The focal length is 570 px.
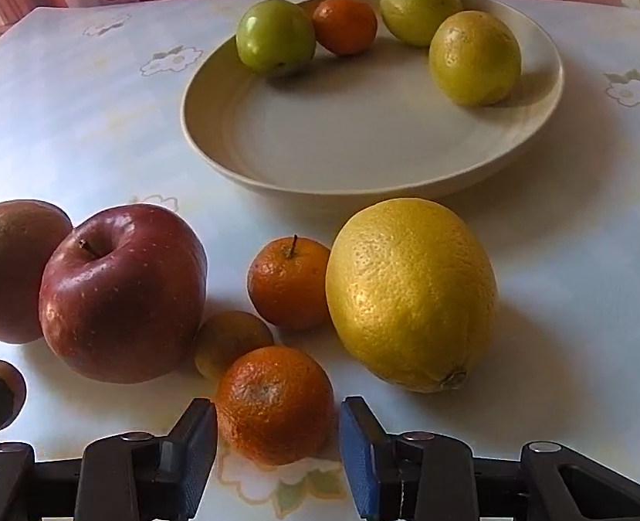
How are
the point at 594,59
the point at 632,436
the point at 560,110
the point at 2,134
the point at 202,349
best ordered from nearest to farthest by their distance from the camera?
1. the point at 632,436
2. the point at 202,349
3. the point at 560,110
4. the point at 594,59
5. the point at 2,134

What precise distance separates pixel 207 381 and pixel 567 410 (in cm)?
13.0

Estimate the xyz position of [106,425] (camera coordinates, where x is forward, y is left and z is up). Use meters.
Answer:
(0.206, 0.081, -0.063)

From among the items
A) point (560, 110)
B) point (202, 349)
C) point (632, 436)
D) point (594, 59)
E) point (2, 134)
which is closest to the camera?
point (632, 436)

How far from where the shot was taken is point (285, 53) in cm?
30.7

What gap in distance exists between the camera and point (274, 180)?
0.27 metres

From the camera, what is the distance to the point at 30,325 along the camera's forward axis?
0.693ft

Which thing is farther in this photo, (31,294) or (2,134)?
(2,134)

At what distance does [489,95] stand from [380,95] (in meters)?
0.06

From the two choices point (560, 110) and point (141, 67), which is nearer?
point (560, 110)

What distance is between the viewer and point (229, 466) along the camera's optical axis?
18.7 cm

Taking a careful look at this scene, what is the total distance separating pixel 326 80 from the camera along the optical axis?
1.041 feet

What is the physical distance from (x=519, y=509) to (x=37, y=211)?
0.20 m

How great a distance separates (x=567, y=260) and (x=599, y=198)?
40mm

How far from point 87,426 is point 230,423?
0.242 feet

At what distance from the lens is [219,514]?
176 mm

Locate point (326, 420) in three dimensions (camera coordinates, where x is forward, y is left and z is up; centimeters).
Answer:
(17.5, -0.2, -4.9)

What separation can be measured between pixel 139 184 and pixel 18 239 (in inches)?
3.99

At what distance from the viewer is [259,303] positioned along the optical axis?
207 mm

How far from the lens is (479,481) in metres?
0.09

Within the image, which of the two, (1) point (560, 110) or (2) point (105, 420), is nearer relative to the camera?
(2) point (105, 420)

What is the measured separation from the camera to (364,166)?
26.4 centimetres

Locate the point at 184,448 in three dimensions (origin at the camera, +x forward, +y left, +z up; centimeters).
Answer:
(10.0, 2.4, -3.4)
